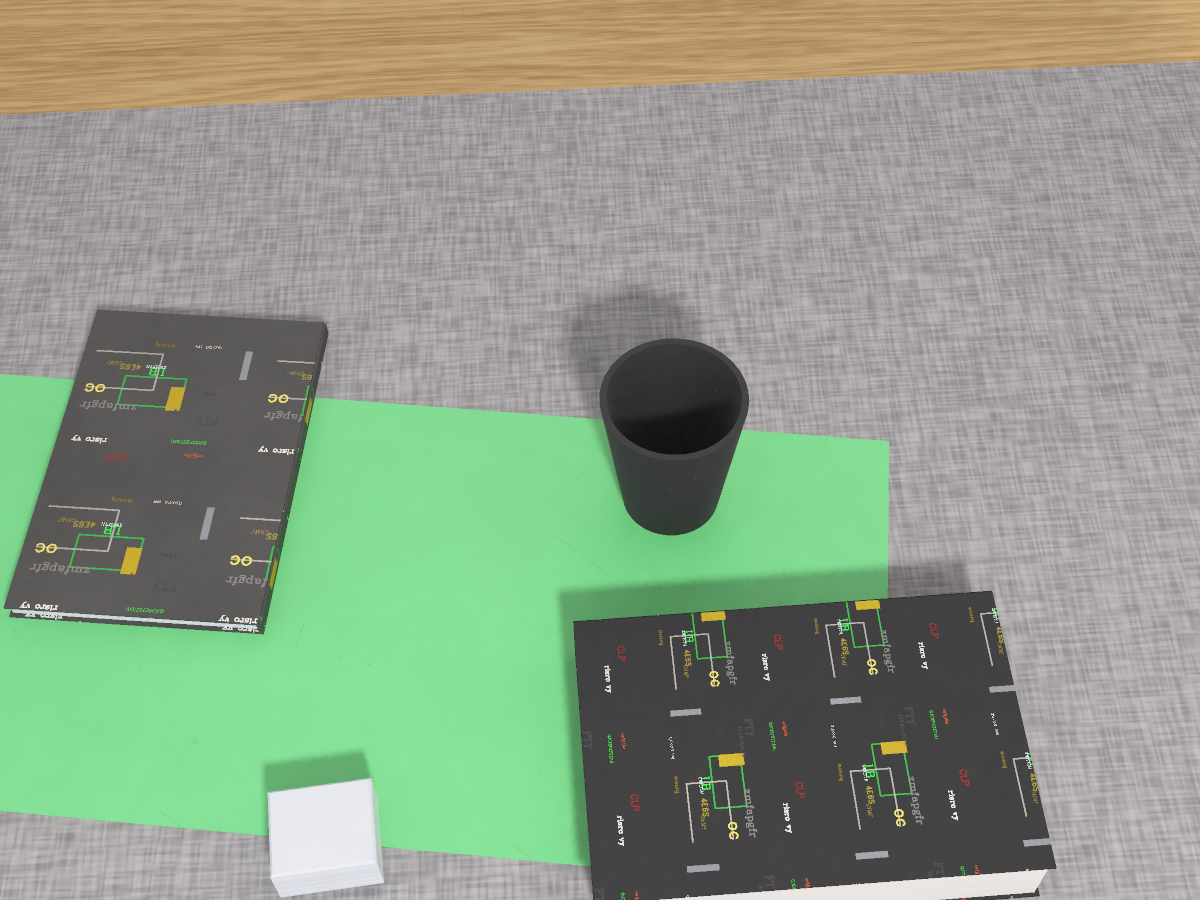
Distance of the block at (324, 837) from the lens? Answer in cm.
68

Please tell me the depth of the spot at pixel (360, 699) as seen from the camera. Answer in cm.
74

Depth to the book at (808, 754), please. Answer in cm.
69

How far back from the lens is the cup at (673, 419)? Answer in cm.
79

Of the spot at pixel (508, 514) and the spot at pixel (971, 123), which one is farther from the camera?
spot at pixel (971, 123)

